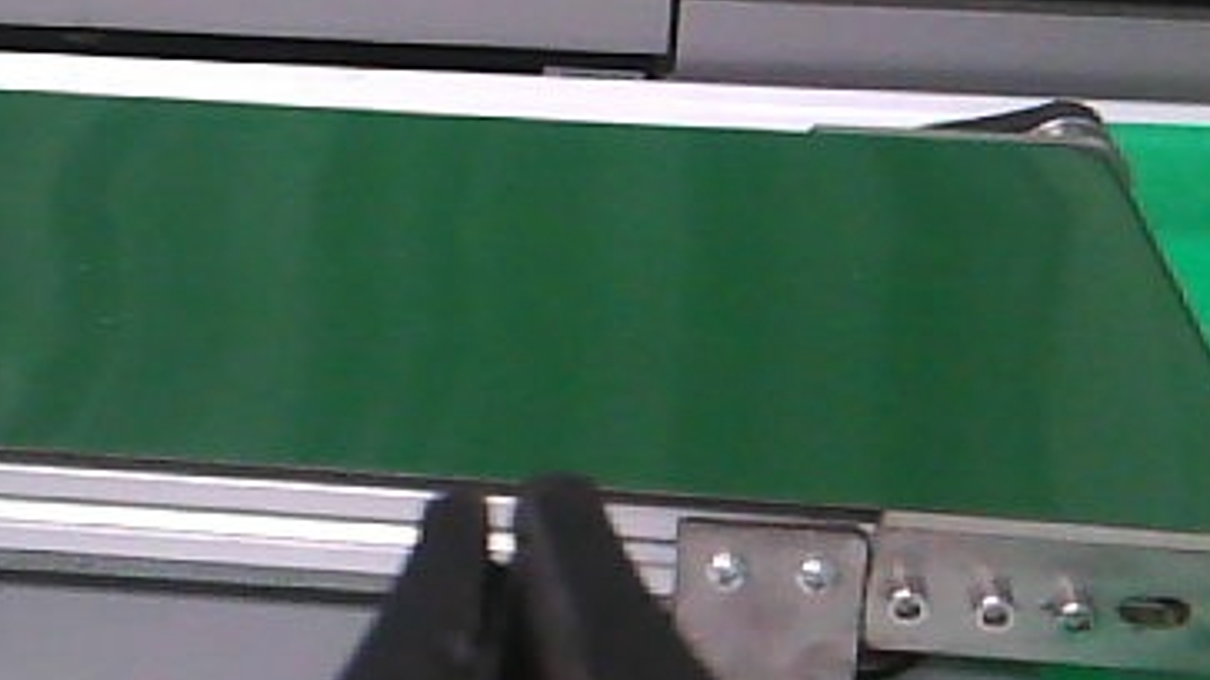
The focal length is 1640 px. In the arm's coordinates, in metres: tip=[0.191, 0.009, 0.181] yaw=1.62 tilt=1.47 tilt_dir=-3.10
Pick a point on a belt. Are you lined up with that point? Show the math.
Belt: at (278, 285)
Going straight down, the gripper lands: below the image
Gap right in the image: about -0.051 m
Gap up in the image: about 0.214 m
Image right, in the arm's axes = (cos(yaw), sin(yaw)) = (cos(1.62), sin(1.62)) = (-0.049, 0.999)
Image up, in the arm's axes = (-sin(yaw), cos(yaw)) = (-0.999, -0.049)
Move = gap right * image right + gap up * image up = -0.051 * (-0.049, 0.999) + 0.214 * (-0.999, -0.049) = (-0.211, -0.061) m
New position = tip + move = (0.191, 0.009) + (-0.211, -0.061) = (-0.020, -0.052) m
Length of the move = sqrt((-0.211)^2 + (-0.061)^2) = 0.220 m
Lined up (within 0.02 m)? 0.220 >= 0.02, so no
